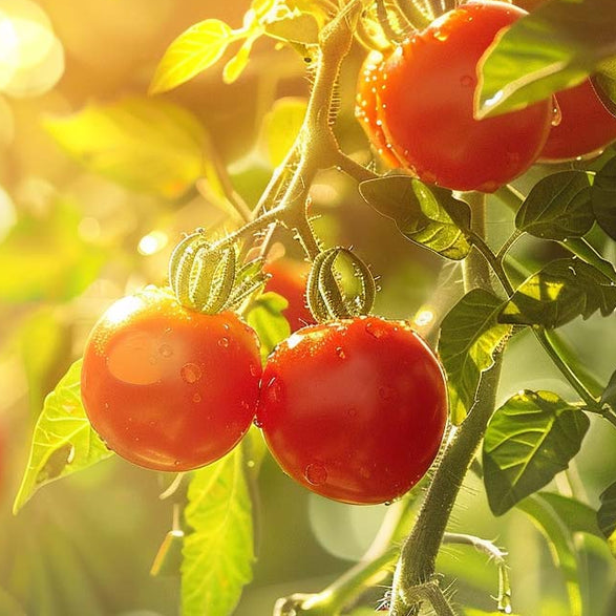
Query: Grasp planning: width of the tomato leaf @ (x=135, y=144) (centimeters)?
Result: About 2.5 centimeters.
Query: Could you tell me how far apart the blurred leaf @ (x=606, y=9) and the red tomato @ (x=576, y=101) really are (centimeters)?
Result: About 5.7 centimeters.
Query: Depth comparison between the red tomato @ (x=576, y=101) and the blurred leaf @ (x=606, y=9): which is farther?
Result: The red tomato.
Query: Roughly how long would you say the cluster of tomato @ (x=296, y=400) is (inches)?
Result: About 2.8 inches.
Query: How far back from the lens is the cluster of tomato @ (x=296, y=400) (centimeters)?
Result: About 33.5 centimeters.
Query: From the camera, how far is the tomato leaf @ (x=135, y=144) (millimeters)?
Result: About 465 millimeters.
